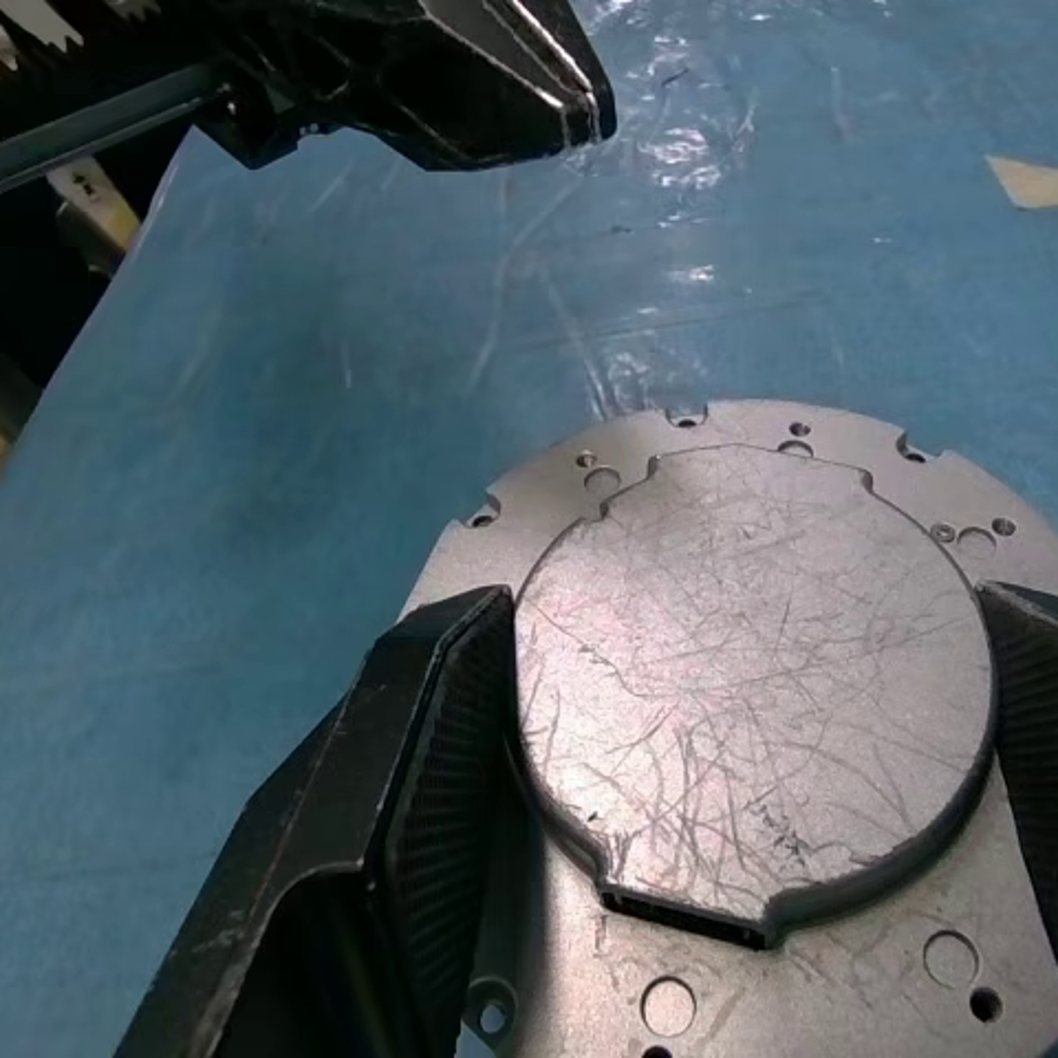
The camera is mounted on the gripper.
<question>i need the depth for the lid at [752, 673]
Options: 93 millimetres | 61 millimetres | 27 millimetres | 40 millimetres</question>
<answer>93 millimetres</answer>
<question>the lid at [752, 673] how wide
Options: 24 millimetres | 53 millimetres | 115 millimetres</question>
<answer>53 millimetres</answer>
